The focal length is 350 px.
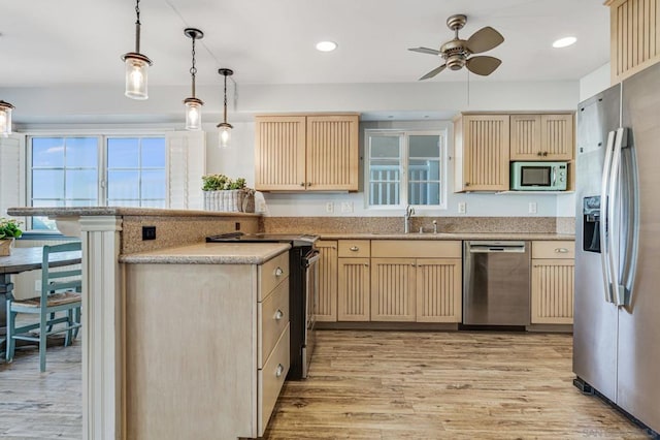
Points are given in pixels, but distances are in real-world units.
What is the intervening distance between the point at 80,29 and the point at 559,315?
183 inches

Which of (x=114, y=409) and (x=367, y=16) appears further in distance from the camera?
(x=367, y=16)

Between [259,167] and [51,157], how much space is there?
8.62 feet

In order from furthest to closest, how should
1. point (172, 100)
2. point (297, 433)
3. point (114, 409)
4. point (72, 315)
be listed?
1. point (172, 100)
2. point (72, 315)
3. point (297, 433)
4. point (114, 409)

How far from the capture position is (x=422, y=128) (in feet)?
13.0

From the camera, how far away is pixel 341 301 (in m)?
3.41

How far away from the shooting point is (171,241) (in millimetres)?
1882

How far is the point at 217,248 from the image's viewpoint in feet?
6.19

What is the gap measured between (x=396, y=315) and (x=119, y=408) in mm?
2442

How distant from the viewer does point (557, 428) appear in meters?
1.80

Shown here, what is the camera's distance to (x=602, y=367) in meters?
1.98

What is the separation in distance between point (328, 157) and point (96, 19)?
7.01 ft

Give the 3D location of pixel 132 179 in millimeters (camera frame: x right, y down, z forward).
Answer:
(-2328, -480, 4152)

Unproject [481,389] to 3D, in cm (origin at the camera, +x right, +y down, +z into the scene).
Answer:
(94, 105, 219)

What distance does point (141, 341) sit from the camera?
1484mm

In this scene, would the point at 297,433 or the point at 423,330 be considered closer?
the point at 297,433

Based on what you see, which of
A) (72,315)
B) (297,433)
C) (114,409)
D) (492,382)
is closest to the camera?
(114,409)

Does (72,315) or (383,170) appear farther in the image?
(383,170)

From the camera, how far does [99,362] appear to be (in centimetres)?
143

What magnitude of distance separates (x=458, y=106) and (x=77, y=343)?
411 cm

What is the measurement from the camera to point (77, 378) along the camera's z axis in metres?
2.36

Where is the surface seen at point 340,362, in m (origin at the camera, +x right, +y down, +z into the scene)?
(0.08, 1.05, 2.62)

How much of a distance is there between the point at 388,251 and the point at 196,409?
225cm
